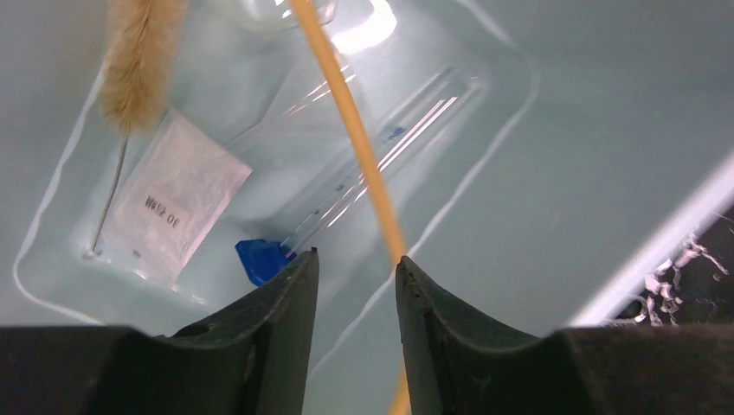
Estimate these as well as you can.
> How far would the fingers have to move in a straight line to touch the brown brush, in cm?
12.3
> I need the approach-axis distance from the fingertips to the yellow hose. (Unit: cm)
11.3
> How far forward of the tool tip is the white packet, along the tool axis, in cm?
6.9
